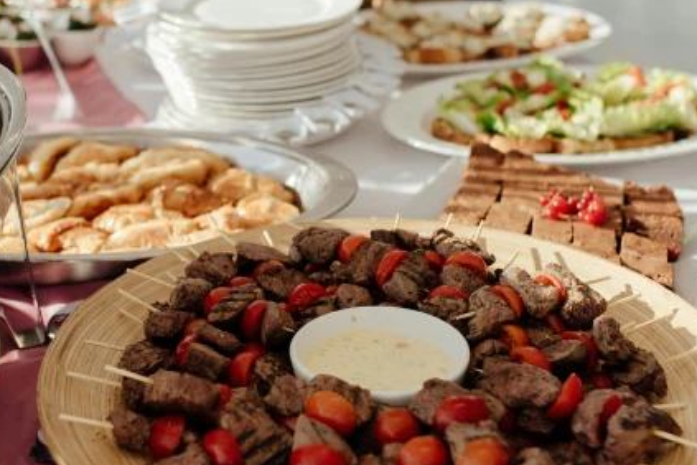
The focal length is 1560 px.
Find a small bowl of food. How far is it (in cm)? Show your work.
Pixel: (381, 350)
Edge pixels: (290, 345), (468, 355)
Apparent size = sqrt((468 - 290)^2 + (355 - 345)^2) = 178 px
Physical size ≈ 10.4 cm
Distance = focal length * physical size / apparent size = 1560 * 10.4 / 178 = 91.1 cm
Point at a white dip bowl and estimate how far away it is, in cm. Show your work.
Pixel: (378, 325)
Edge pixels: (295, 337), (468, 348)
Apparent size = sqrt((468 - 295)^2 + (348 - 337)^2) = 173 px
Physical size ≈ 10.3 cm
Distance = focal length * physical size / apparent size = 1560 * 10.3 / 173 = 92.9 cm
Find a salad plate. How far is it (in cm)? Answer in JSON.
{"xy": [580, 117], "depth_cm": 132.9}
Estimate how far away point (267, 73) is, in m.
1.355
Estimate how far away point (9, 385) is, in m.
0.983
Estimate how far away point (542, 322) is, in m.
0.942
